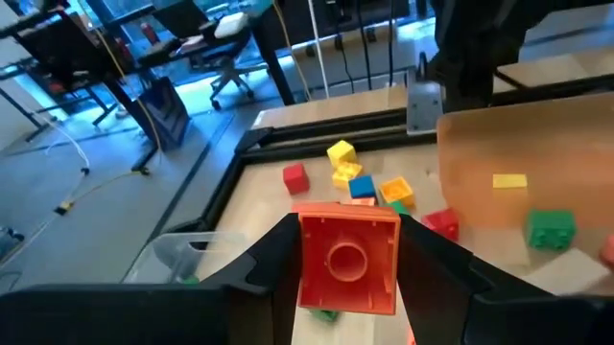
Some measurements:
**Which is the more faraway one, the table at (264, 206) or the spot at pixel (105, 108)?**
The spot at pixel (105, 108).

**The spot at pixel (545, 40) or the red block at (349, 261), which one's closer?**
The red block at (349, 261).

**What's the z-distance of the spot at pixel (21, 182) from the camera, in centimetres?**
Approx. 331.4 centimetres.

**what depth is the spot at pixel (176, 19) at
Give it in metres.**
Approx. 1.936 metres.

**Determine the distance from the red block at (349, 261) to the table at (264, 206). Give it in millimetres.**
Approx. 372 millimetres.

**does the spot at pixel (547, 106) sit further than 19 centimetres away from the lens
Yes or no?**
Yes.

